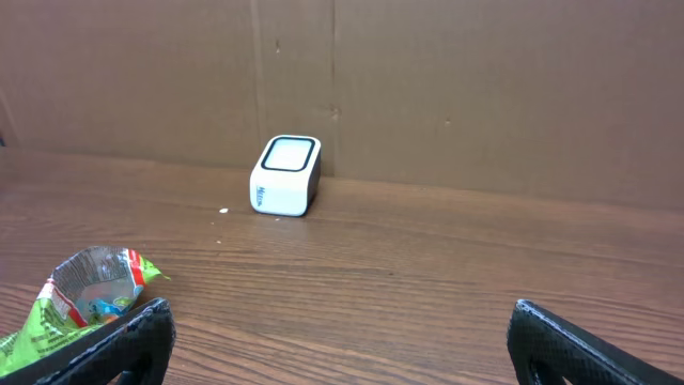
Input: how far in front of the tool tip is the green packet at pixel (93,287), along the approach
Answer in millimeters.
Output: around 170 mm
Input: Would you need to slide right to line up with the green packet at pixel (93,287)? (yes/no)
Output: no
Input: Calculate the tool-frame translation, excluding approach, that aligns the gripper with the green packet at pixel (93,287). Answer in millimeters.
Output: 221 mm to the left; 135 mm down
